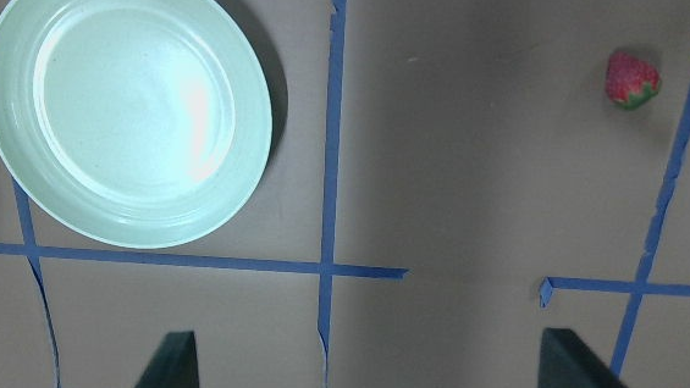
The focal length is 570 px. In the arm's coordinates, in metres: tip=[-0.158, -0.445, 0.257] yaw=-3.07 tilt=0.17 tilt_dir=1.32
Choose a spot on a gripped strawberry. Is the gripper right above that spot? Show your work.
Gripped strawberry: pixel (631, 84)
Going straight down, the gripper lands at: (369, 127)
Offset right in the image ≈ 0.160 m
Offset up in the image ≈ 0.033 m
Image right, in the arm's axes = (cos(yaw), sin(yaw)) = (cos(-3.07), sin(-3.07)) = (-0.997, -0.072)
Image up, in the arm's axes = (-sin(yaw), cos(yaw)) = (0.072, -0.997)
Move = offset right × image right + offset up × image up = 0.160 × (-0.997, -0.072) + 0.033 × (0.072, -0.997) = (-0.157, -0.044) m
Target = tip + move = (-0.158, -0.445) + (-0.157, -0.044) = (-0.315, -0.489) m
Length of the move = √((-0.157)² + (-0.044)²) = 0.163 m
Lined up (within 0.02 m)? 0.163 ≥ 0.02, so no
